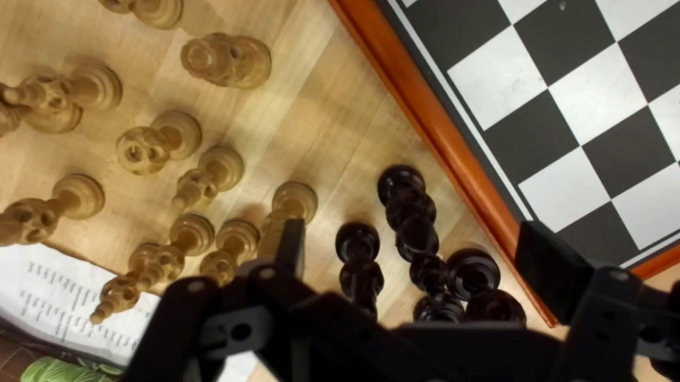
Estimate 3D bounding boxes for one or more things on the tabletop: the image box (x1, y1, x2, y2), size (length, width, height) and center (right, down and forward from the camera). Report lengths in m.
1. light wooden chess piece: [181, 32, 271, 89], [0.024, 0.022, 0.075], [-0.052, -0.066, 0.197] m
2. black chess piece: [378, 165, 439, 263], [0.058, 0.027, 0.086], [0.035, 0.023, 0.215] m
3. light wooden chess piece: [61, 64, 123, 111], [0.027, 0.020, 0.035], [-0.142, -0.059, 0.224] m
4. light wooden chess piece: [116, 110, 202, 175], [0.027, 0.023, 0.056], [-0.099, -0.029, 0.220] m
5. light wooden chess piece: [172, 147, 244, 210], [0.025, 0.020, 0.063], [-0.072, -0.010, 0.221] m

